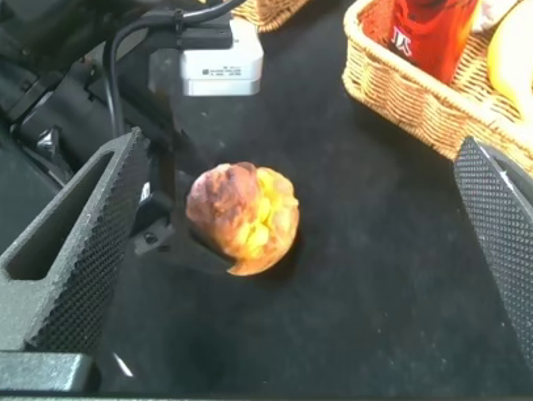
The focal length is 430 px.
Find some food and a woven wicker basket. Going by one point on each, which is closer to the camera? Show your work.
Food: at (240, 199), depth ≈ 27.1 cm
Woven wicker basket: at (410, 99), depth ≈ 30.8 cm
Comparison: 27.1 < 30.8
Closer to the camera: food
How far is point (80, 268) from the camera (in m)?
0.085
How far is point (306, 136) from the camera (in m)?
0.354
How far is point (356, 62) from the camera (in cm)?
33.3
